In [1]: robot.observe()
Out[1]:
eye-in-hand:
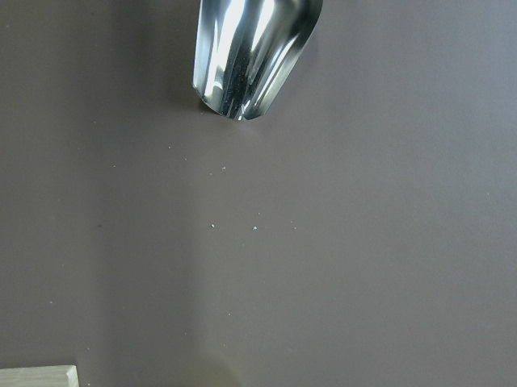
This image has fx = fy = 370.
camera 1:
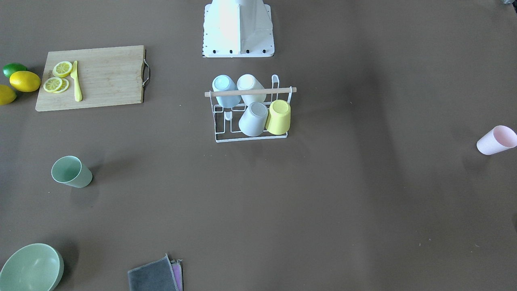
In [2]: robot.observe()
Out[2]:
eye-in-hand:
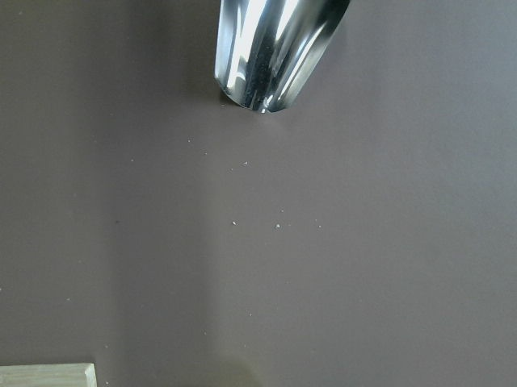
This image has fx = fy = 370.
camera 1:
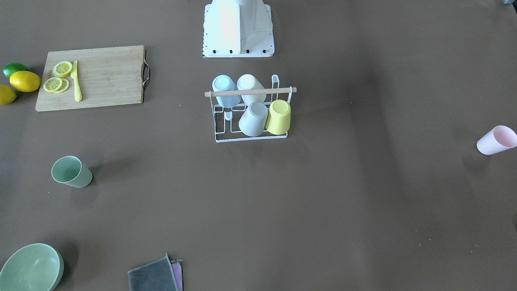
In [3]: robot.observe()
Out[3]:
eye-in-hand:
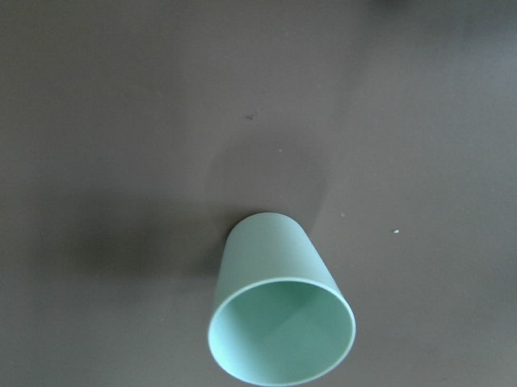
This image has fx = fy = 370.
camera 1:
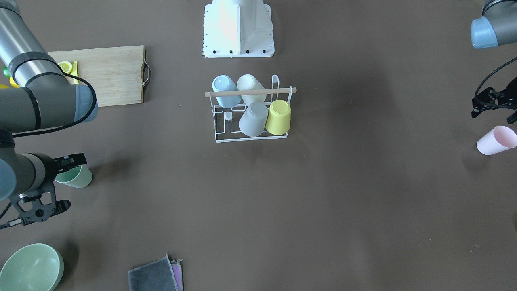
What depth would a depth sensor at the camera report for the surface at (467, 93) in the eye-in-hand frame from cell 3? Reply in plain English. Around 8.9 inches.
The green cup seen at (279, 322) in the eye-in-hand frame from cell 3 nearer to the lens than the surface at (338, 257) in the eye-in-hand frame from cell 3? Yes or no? Yes
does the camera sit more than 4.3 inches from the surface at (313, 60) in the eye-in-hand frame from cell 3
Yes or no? Yes
